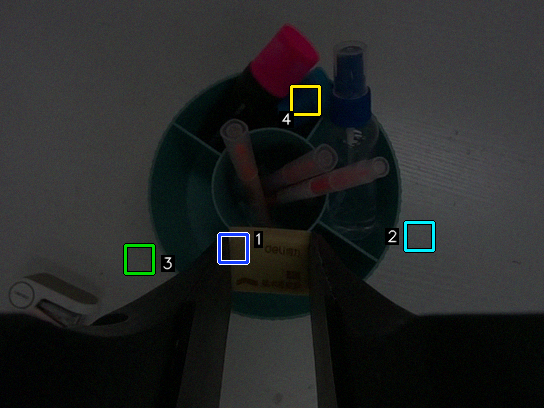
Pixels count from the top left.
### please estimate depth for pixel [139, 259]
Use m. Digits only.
0.323

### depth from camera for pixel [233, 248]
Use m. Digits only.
0.146

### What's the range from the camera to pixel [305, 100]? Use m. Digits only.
0.221

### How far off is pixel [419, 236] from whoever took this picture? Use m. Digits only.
0.308

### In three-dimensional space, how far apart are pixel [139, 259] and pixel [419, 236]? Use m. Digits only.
0.229

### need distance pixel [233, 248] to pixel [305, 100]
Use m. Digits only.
0.111

